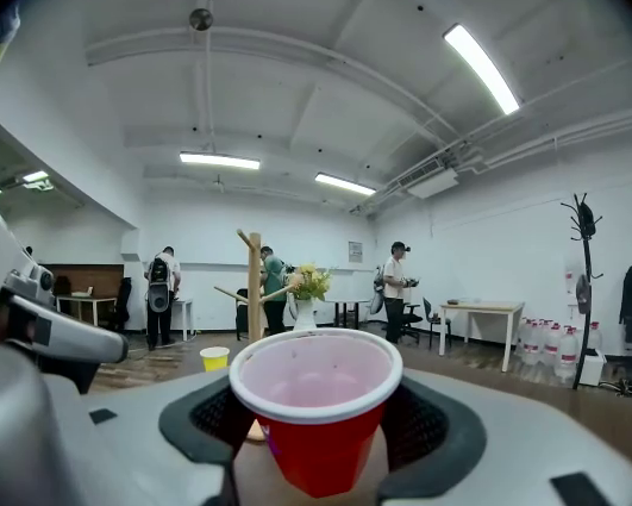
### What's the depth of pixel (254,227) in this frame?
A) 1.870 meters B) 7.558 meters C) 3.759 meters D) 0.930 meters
C

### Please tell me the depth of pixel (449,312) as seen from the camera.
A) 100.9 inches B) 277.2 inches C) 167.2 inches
A

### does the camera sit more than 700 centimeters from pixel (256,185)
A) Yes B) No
B

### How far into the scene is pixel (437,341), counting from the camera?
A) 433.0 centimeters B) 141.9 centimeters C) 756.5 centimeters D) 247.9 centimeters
D

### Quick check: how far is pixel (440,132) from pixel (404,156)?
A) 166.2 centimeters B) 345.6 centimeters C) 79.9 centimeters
C

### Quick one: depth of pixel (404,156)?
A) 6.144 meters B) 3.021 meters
B

